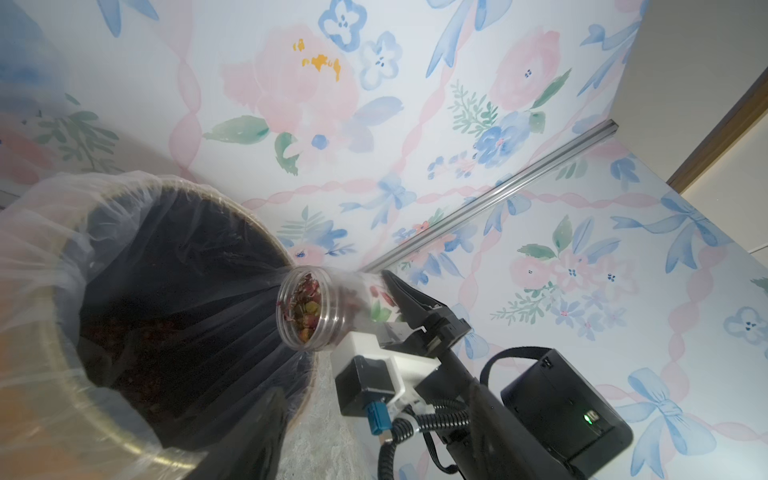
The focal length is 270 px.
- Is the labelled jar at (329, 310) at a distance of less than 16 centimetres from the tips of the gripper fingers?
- Yes.
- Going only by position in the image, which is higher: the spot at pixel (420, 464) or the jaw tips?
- The jaw tips.
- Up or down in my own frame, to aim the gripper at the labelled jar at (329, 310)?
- Down.
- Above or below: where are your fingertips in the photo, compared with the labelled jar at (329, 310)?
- Below.
